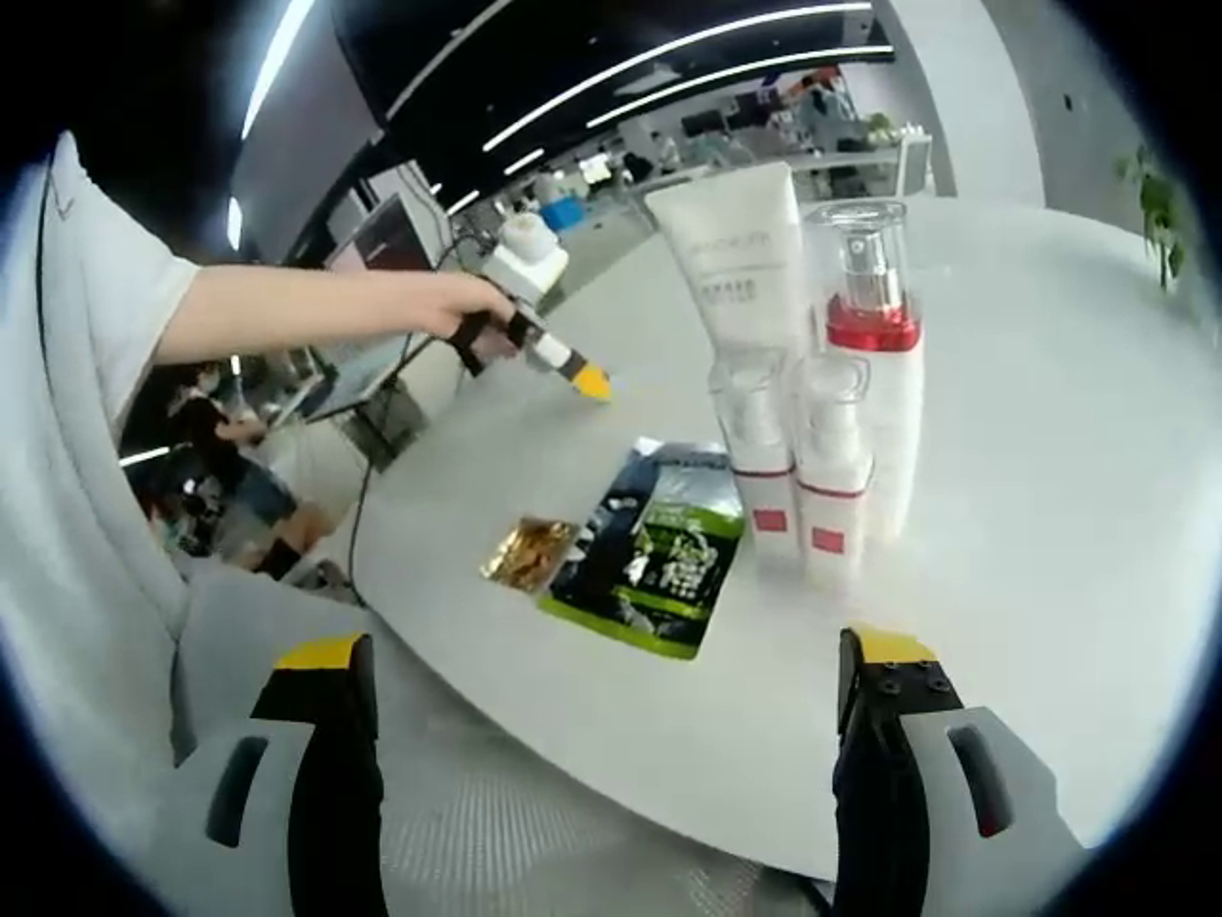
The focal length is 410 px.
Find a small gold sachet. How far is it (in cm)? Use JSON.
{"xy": [527, 551], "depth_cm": 30.2}
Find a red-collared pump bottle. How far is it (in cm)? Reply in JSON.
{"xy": [869, 344], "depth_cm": 11.7}
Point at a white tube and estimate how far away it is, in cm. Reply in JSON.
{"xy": [736, 249], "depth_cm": 13.3}
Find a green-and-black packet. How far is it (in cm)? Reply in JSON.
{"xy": [659, 554], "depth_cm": 24.3}
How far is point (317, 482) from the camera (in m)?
1.561
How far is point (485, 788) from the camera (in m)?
0.167
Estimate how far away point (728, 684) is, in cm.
16.7
